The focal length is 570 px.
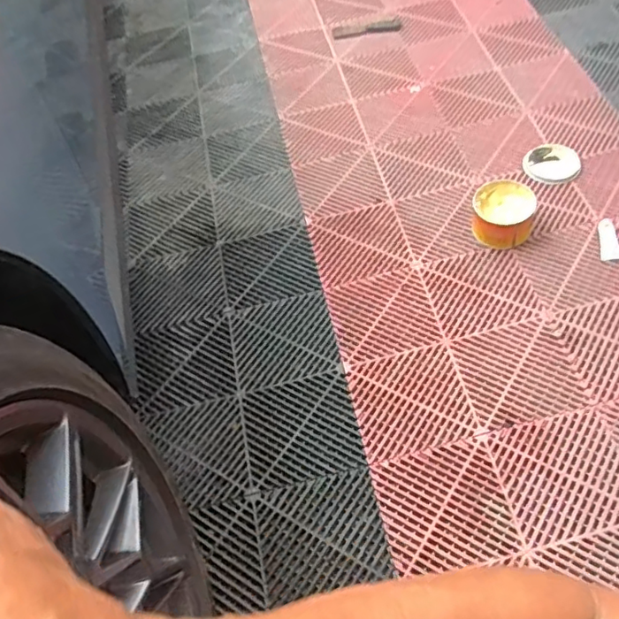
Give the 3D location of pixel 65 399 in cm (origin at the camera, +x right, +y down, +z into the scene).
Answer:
(-24.1, 9.2, 58.9)

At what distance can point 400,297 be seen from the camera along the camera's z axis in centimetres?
113.8

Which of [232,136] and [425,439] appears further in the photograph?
[232,136]

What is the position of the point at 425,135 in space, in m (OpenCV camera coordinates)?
(0.306, -0.445, 1.492)

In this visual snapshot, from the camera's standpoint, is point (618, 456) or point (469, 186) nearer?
point (618, 456)

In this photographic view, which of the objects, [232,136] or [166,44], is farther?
[166,44]

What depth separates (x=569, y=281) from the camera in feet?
3.590

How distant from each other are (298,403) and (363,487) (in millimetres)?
204

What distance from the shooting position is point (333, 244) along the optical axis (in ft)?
4.169

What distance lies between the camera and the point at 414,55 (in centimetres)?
174.0

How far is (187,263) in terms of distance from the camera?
131.3 centimetres

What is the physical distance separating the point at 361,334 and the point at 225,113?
2.934 ft

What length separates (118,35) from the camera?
2068mm

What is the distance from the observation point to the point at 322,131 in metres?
1.549

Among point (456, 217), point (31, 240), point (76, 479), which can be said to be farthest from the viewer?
point (456, 217)

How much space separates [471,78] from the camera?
164.3 cm

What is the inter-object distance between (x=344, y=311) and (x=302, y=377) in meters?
0.169

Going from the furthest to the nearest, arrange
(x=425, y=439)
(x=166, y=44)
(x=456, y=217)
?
(x=166, y=44) → (x=456, y=217) → (x=425, y=439)

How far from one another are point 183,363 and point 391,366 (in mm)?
406

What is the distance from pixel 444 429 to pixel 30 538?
80.8 centimetres

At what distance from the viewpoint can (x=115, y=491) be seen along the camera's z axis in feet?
2.190

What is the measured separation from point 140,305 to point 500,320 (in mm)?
742

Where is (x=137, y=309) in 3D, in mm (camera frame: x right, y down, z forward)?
(-353, 6, 1230)
